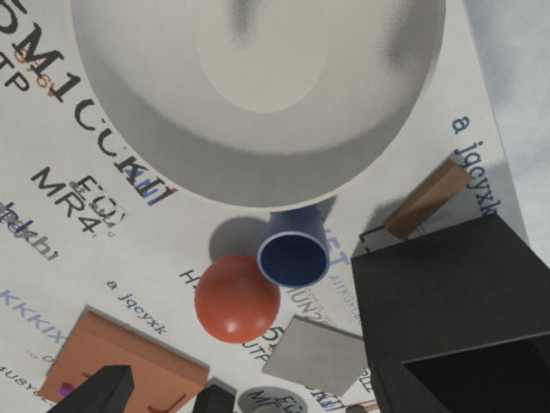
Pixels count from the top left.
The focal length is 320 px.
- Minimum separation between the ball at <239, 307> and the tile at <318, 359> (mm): 42 mm
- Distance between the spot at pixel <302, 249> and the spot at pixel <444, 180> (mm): 109 mm
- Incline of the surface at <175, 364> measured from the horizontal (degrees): 90°
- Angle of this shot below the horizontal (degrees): 59°
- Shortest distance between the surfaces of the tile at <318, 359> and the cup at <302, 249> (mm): 84 mm
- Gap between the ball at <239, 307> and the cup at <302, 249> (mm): 10 mm
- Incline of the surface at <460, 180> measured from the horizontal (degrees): 0°
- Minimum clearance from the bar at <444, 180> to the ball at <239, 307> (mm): 90 mm
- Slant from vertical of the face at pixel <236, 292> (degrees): 39°
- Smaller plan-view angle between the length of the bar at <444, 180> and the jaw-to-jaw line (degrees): 55°
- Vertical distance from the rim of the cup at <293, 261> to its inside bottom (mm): 43 mm
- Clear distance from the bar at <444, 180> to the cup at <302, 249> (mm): 44 mm
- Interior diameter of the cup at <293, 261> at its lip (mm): 43 mm
